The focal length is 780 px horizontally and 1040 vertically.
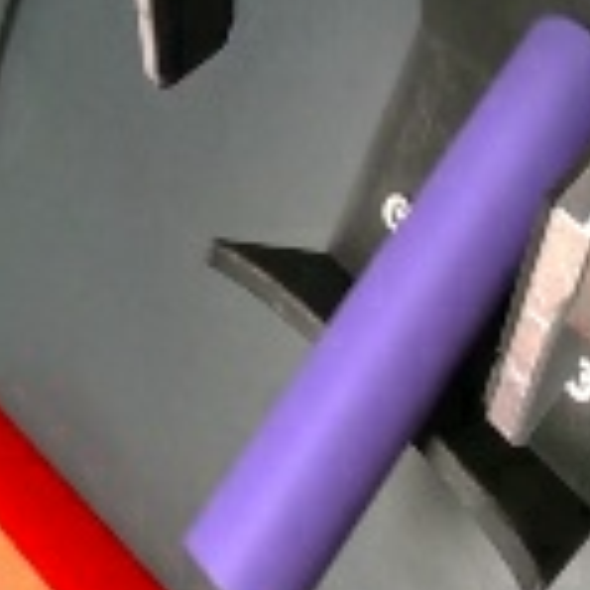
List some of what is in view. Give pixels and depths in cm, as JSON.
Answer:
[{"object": "fixture", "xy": [503, 498], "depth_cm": 21.0}]

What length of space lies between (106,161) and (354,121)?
0.131 m

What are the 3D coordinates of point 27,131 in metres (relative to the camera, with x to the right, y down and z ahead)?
(-0.136, -0.062, 0.397)

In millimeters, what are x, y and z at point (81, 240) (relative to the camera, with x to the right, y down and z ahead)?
(-103, -19, 375)

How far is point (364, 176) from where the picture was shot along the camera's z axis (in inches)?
11.29

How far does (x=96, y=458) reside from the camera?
36.9cm

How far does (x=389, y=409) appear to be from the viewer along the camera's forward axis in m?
0.195

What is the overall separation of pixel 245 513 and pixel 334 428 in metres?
0.027

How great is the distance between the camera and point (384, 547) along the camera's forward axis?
0.289m

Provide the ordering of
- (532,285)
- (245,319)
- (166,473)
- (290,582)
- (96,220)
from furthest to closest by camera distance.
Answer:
(96,220)
(166,473)
(245,319)
(290,582)
(532,285)

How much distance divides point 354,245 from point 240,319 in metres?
0.061

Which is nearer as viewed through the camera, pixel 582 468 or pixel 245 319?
pixel 582 468

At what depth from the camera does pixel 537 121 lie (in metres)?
0.211

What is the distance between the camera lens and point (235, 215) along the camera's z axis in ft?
1.073

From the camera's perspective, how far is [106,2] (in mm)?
367

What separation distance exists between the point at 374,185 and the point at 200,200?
8.6 centimetres

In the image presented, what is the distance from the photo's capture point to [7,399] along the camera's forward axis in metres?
0.405

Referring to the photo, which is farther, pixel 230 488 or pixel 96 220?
pixel 96 220
